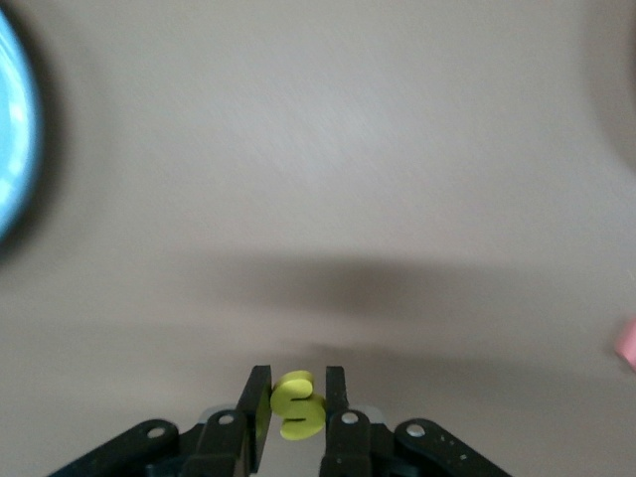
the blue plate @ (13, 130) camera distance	21.5 cm
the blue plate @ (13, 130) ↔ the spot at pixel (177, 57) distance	10.1 cm
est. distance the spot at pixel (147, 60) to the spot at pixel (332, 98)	10.8 cm
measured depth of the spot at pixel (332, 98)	21.6 cm
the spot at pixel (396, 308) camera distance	22.7 cm
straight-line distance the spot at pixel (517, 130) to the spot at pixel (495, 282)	8.6 cm
